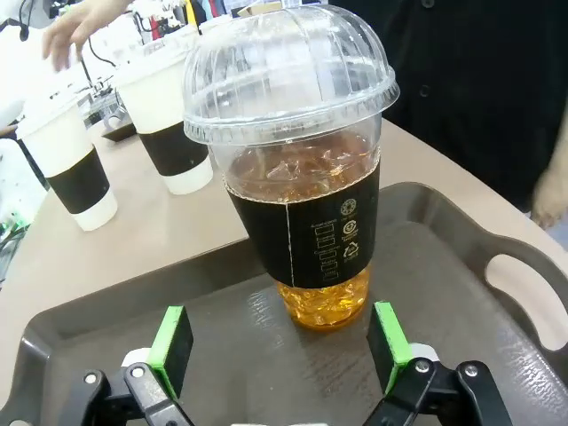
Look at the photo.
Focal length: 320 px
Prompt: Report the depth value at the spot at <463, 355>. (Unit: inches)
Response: 6

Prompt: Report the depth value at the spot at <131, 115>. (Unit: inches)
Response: 12

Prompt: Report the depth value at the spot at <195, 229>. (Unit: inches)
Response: 13

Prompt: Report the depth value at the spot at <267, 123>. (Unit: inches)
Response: 4

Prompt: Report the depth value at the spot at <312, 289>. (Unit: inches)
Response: 6

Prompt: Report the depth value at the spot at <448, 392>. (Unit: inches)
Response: 3

